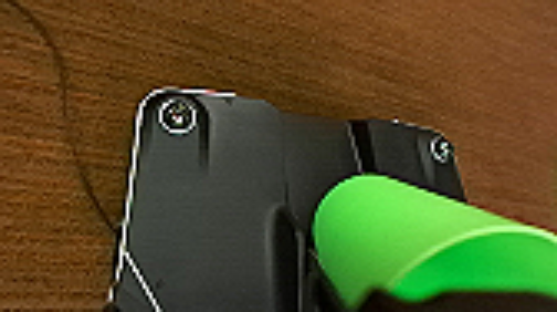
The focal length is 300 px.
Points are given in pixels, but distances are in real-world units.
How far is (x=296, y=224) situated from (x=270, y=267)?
0.07 meters

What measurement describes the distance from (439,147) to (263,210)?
1.450ft

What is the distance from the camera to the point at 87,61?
53.4 cm

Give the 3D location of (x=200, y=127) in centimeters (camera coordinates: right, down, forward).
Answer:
(-12.0, -4.4, 46.3)

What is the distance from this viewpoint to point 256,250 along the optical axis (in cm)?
42.7

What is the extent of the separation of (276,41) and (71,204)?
1.776ft

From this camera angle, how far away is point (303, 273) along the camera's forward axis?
0.40 meters

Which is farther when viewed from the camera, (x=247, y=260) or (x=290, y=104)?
(x=290, y=104)

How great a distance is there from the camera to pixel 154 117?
0.45 metres

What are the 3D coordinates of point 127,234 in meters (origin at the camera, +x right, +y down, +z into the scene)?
(-0.192, 0.100, 0.384)

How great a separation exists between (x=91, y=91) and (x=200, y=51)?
20.5 centimetres

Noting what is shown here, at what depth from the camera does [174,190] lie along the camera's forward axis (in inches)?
16.51

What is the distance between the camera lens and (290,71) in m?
0.70

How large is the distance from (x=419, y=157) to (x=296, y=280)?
1.307ft

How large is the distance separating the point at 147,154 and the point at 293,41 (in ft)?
1.61

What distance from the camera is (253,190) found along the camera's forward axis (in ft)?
1.50

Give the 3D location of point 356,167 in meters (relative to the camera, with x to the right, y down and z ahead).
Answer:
(0.157, 0.023, 0.607)

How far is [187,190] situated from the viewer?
0.42 m

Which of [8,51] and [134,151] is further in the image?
[8,51]

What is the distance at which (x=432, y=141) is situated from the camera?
662mm

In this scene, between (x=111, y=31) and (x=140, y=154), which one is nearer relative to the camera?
(x=140, y=154)
